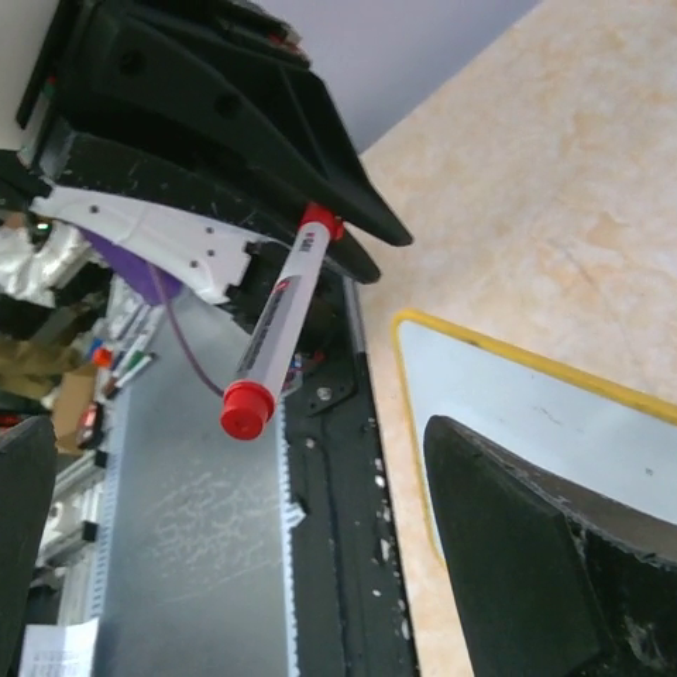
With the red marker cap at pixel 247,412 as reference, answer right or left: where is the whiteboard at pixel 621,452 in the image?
right
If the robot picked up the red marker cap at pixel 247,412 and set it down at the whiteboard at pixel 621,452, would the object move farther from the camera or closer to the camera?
farther
